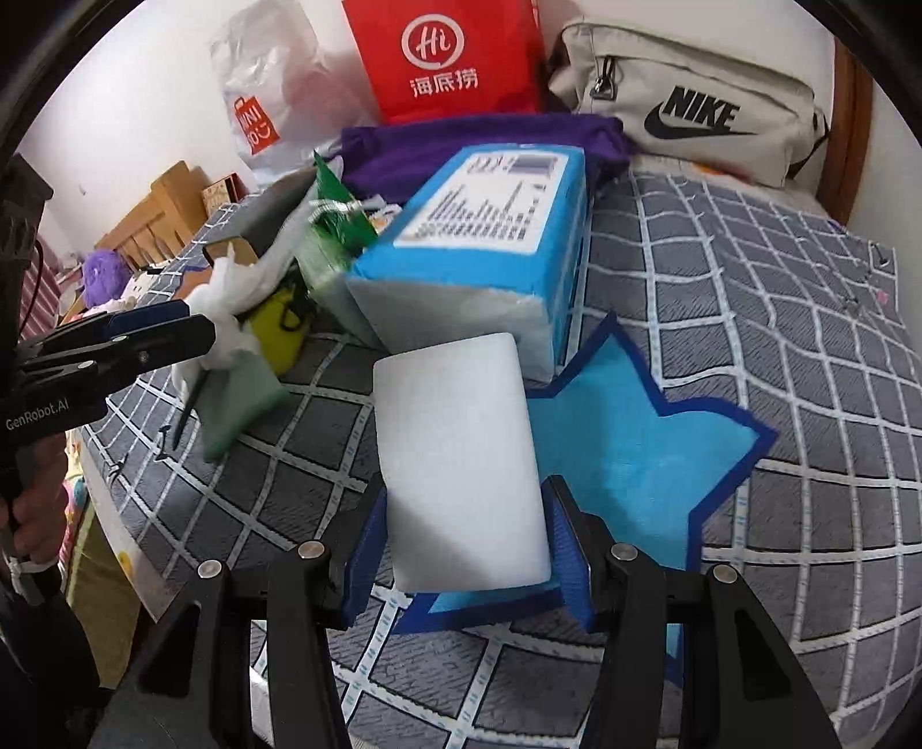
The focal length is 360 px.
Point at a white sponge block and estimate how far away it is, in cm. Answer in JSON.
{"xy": [456, 451], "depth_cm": 10.8}
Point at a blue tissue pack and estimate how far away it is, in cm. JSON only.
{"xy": [482, 250], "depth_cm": 13.2}
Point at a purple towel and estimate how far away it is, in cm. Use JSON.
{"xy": [389, 159], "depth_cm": 37.9}
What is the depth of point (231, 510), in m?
0.149
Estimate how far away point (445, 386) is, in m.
0.116
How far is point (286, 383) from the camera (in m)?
0.189
